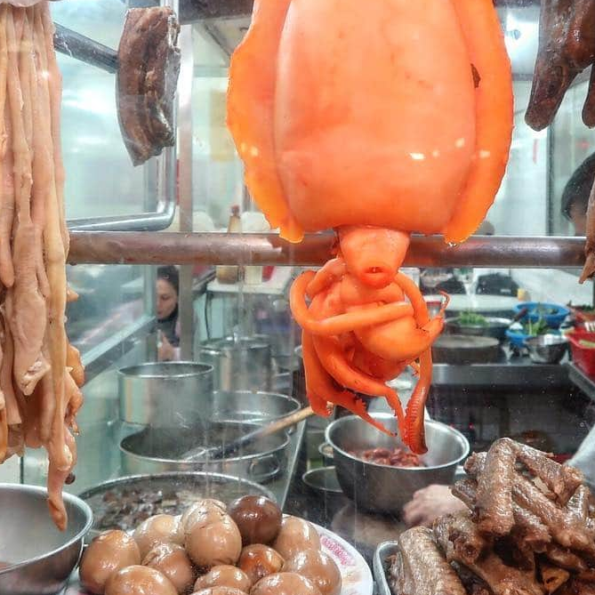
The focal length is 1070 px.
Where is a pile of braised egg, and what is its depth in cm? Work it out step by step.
Pixel: (213, 574)
Opposite edges: (79, 575), (338, 572)
Apparent size = sqrt((338 - 79)**2 + (575 - 572)**2) = 259 px
Real size ~ 19.7 cm
Depth = focal length * real size / apparent size = 1070 * 19.7 / 259 = 81.4 cm
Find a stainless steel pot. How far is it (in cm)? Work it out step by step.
Pixel: (160, 496)
Opposite edges: (89, 505), (264, 486)
Apparent size = sqrt((264 - 89)**2 + (505 - 486)**2) = 176 px
Real size ~ 16.7 cm
Depth = focal length * real size / apparent size = 1070 * 16.7 / 176 = 101.5 cm
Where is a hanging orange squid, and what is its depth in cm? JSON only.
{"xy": [369, 124], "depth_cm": 68.7}
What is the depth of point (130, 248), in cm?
80.5
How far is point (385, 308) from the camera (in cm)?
67.2
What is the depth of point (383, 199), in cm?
69.1
